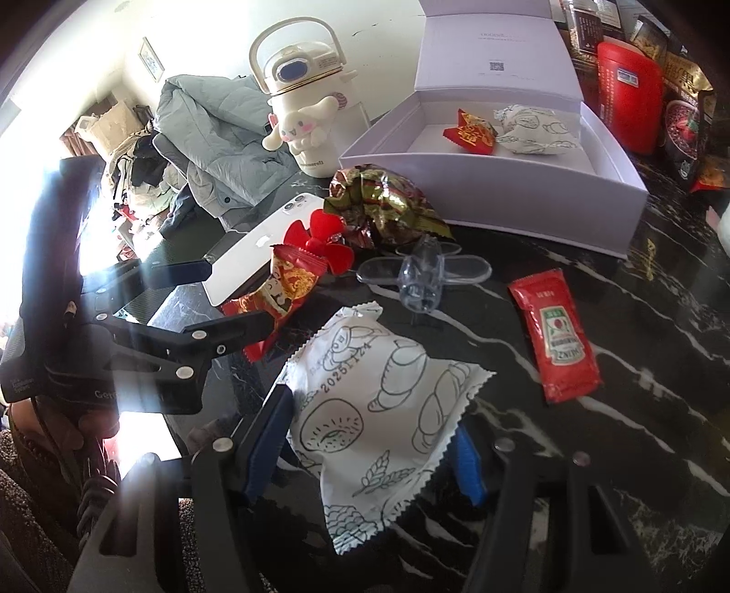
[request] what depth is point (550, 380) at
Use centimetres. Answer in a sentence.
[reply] The range from the camera to point (550, 380) is 11 cm.
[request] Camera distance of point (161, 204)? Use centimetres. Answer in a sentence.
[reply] The camera sees point (161, 204) at a depth of 151 cm.
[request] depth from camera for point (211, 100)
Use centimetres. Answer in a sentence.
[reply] The distance between the camera and point (211, 100) comes out to 55 cm.
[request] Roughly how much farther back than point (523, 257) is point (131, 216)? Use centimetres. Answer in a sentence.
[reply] Compared with point (523, 257), point (131, 216) is farther from the lens by 137 cm.
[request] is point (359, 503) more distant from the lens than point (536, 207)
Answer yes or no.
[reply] No
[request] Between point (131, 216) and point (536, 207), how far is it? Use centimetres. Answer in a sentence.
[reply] Between point (536, 207) and point (131, 216), the distance is 247 cm.
